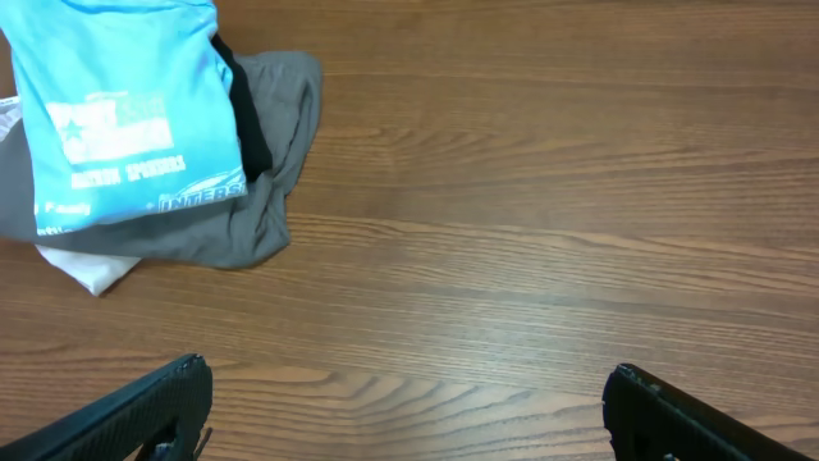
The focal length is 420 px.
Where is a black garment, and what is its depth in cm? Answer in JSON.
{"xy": [257, 159], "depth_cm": 41.4}
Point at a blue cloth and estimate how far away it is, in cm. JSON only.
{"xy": [123, 77], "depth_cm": 35.1}
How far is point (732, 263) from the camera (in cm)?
42.0
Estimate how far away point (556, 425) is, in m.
0.36
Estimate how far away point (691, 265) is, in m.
0.42
